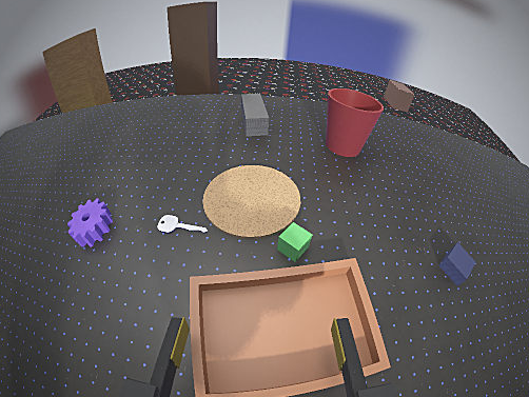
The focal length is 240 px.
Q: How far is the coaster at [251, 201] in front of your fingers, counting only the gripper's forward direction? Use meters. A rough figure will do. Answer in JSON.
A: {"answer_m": 0.14}
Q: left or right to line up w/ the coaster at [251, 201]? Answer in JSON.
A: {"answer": "left"}
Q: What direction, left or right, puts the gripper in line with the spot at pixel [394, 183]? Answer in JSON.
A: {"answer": "right"}
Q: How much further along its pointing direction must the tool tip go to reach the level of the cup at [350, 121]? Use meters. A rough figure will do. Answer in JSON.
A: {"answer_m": 0.20}
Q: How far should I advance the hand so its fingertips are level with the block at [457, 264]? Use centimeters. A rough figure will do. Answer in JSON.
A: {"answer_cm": 6}
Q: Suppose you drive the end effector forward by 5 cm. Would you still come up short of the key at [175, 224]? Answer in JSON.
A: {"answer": true}
